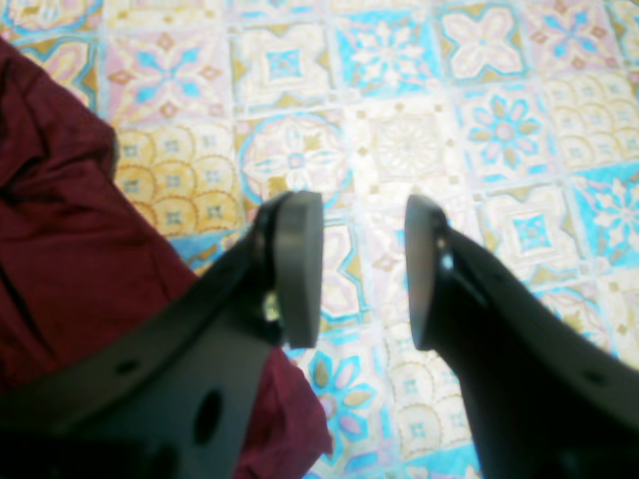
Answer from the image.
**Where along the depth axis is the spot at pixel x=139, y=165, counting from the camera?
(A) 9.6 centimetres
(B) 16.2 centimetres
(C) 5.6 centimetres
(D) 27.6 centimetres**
D

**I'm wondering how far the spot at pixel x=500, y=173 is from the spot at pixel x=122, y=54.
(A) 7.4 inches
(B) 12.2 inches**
B

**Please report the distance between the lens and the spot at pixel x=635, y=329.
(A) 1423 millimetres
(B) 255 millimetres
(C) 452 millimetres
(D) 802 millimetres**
B

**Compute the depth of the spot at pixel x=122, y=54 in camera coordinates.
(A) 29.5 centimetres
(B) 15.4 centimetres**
A

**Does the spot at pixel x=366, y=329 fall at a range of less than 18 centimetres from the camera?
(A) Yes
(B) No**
B

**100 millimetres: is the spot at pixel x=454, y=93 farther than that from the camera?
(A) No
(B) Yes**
B

